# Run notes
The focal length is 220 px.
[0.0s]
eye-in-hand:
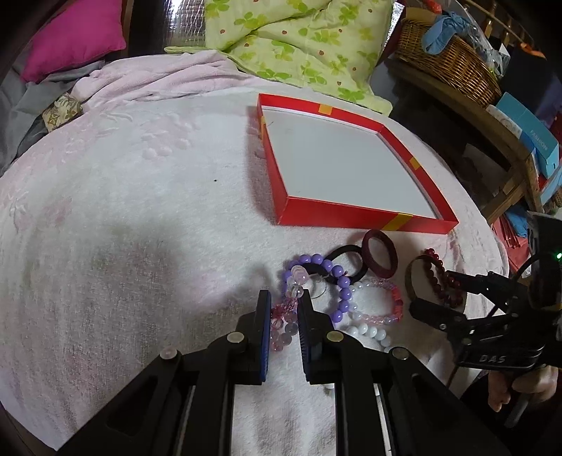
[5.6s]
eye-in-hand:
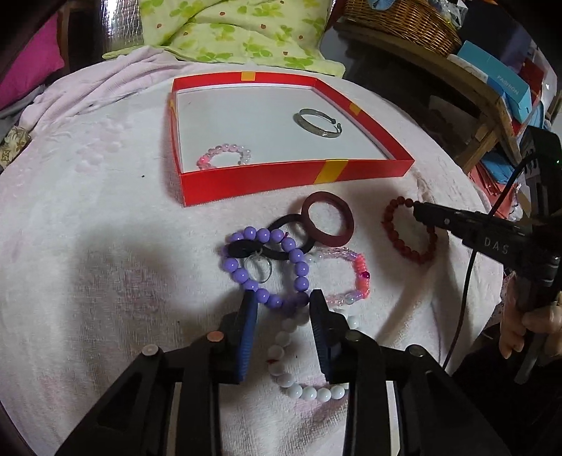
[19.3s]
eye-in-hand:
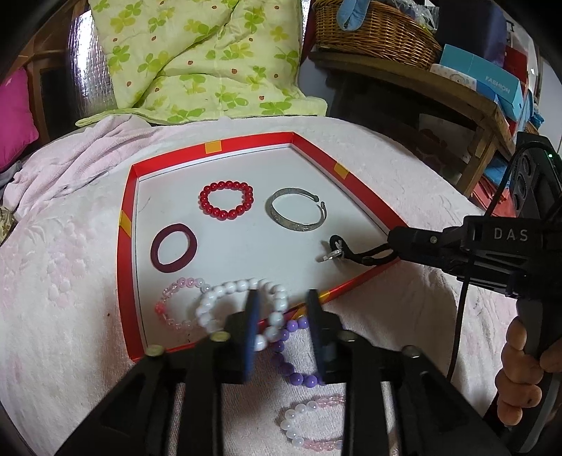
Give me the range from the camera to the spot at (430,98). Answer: 383 millimeters from the camera.
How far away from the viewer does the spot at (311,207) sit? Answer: Estimated at 238 millimeters.
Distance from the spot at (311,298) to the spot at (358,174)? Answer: Approximately 276 millimeters.
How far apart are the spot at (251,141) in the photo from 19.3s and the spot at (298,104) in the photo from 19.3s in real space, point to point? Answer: Somewhere around 370 millimeters.
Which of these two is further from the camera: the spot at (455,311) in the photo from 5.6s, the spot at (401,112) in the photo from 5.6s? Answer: The spot at (401,112) in the photo from 5.6s lies farther out.
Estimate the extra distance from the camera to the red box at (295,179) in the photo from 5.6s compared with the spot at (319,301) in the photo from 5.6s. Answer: 68 millimeters behind.
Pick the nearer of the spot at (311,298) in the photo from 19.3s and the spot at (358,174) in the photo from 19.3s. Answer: The nearer one is the spot at (311,298) in the photo from 19.3s.
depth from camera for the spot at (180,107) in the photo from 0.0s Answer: Estimated at 281 millimeters.
